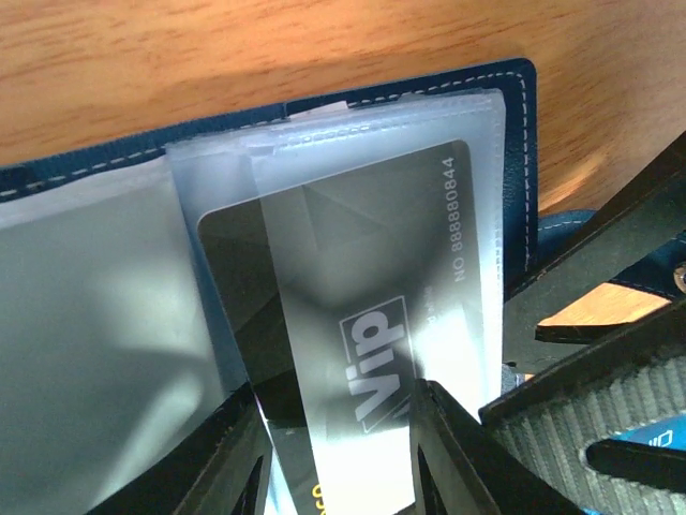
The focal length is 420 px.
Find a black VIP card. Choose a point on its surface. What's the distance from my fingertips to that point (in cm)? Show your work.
Where the fingertips would meet: pixel (342, 403), depth ~ 9.5 cm
Black VIP card: pixel (346, 273), depth ~ 8.1 cm
Forward = object depth - fingertip depth = 8.1 - 9.5 = -1.4 cm
Right of the fingertips ~ 0.1 cm
Down from the fingertips ~ -3.0 cm
Straight-line distance = sqrt(forward**2 + right**2 + down**2) = sqrt((-1.4)**2 + 0.1**2 + (-3.0)**2) = 3.3 cm
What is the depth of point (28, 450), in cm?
7.7
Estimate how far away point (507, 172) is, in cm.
10.2
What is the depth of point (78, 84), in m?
0.07
